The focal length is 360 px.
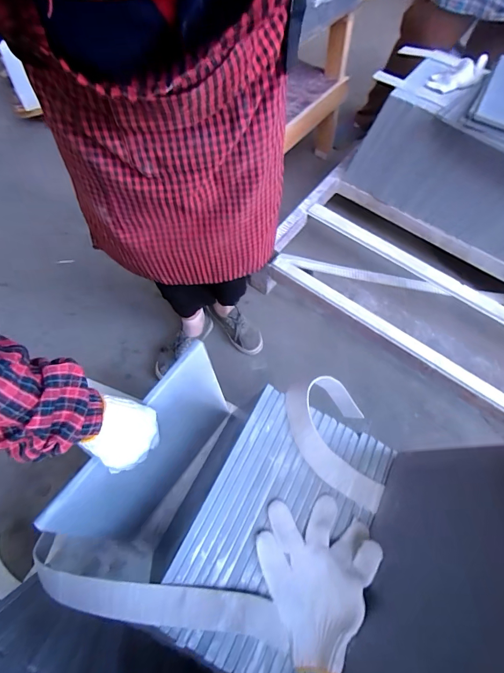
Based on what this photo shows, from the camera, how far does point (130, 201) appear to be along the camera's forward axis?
55.7cm

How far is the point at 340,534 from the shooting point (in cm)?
44.3

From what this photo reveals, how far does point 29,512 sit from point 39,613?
19.50 inches

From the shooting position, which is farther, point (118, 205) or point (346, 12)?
point (346, 12)

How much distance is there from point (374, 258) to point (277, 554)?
3.446 ft

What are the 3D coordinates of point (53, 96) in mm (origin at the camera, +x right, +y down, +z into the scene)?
(-241, -292, 438)

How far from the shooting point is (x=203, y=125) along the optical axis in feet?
1.610

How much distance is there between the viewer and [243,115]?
18.93 inches

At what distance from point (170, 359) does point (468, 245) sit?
972 millimetres

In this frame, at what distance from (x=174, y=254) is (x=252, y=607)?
559 mm

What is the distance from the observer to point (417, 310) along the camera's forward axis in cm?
117.5

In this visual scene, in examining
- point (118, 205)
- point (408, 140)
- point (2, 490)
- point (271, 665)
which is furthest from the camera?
point (408, 140)

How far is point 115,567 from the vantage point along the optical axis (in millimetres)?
684

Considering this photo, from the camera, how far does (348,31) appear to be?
113.3 cm

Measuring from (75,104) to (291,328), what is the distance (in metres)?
0.864

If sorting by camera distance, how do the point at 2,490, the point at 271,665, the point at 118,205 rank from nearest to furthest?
1. the point at 271,665
2. the point at 118,205
3. the point at 2,490

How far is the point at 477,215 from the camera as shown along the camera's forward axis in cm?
103.7

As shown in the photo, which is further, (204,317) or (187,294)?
(204,317)

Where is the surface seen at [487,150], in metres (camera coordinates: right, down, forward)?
(0.595, -0.471, 0.909)

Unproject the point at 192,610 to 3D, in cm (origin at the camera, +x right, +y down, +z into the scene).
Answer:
(-6.5, 30.0, 39.9)

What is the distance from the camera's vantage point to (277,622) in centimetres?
39.3

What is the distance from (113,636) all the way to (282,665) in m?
0.318

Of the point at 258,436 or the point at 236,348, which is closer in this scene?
the point at 258,436
